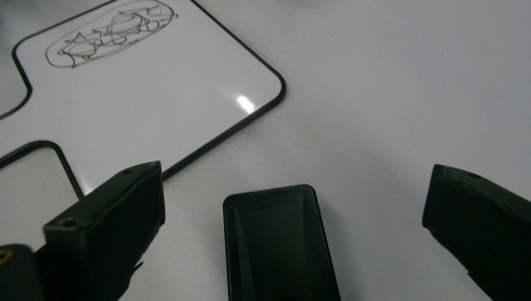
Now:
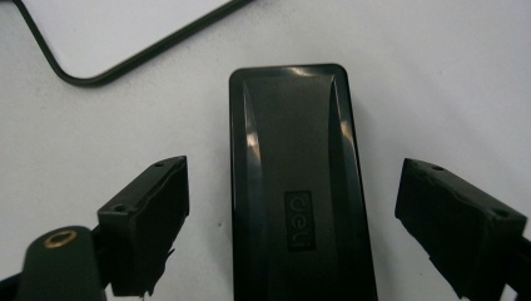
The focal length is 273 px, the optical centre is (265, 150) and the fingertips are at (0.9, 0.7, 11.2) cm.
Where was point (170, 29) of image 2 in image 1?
[175, 161]
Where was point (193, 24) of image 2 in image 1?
[192, 154]
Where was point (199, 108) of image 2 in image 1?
[200, 223]
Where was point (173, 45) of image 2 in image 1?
[177, 171]
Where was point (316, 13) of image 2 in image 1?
[289, 136]
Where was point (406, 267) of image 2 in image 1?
out of view
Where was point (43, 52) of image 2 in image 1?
[72, 185]
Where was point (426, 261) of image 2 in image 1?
out of view
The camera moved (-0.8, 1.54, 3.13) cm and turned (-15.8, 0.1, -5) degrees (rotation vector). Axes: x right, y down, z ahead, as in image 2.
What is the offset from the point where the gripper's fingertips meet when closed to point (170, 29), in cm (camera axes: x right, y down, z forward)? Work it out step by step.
Match in image 1: (175, 161)
Lens distortion: small
With the camera's turn undone = (175, 161) rotated by (15.8, -0.1, 5) degrees = (174, 76)
Shift in y = 76 - 29 = 47 px
Pixels from centre = 76 - 150 = -74 px
Depth = (focal length * move down - pixels from centre * move ahead) / shift = (273 * 1.54 - (-74) * 3.13) / 47 = (420.42 - (-231.62)) / 47 = 652.04 / 47 = 13.9 cm
Right of the camera = (x - centre x) * depth / focal length = (170 - 265) * 13.9 / 273 = -4.8 cm
Down from the camera = (y - centre y) * depth / focal length = (29 - 150) * 13.9 / 273 = -6.2 cm
Offset = (right, down, depth) - fingertips = (-4.8, -6.2, 13.9) - (0.9, 0.7, 11.2) = (-5.7, -6.9, 2.7) cm
Would closing now pinch that exact spot? no
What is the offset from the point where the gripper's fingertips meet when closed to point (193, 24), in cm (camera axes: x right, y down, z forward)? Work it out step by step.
Match in image 1: (192, 154)
Lens distortion: small
With the camera's turn undone = (192, 154) rotated by (15.8, -0.1, 5) degrees = (192, 70)
Shift in y = 70 - 24 = 46 px
Pixels from centre = 70 - 150 = -80 px
Depth = (focal length * move down - pixels from centre * move ahead) / shift = (273 * 1.54 - (-80) * 3.13) / 46 = (420.42 - (-250.4)) / 46 = 670.82 / 46 = 14.6 cm
Right of the camera = (x - centre x) * depth / focal length = (193 - 265) * 14.6 / 273 = -3.9 cm
Down from the camera = (y - centre y) * depth / focal length = (24 - 150) * 14.6 / 273 = -6.7 cm
Offset = (right, down, depth) - fingertips = (-3.9, -6.7, 14.6) - (0.9, 0.7, 11.2) = (-4.8, -7.4, 3.4) cm
Would closing now pinch that exact spot? no
